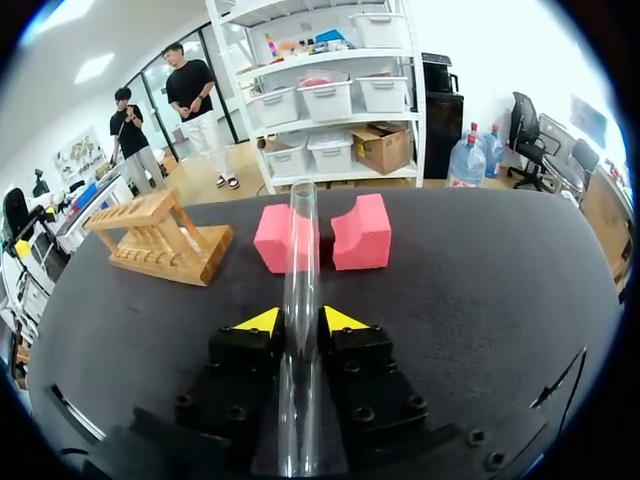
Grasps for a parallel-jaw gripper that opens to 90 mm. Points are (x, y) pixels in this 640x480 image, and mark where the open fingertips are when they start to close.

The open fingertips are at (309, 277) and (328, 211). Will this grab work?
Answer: No

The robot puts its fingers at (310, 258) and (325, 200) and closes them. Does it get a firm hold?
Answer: No

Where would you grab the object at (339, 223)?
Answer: [[320, 245], [397, 238]]

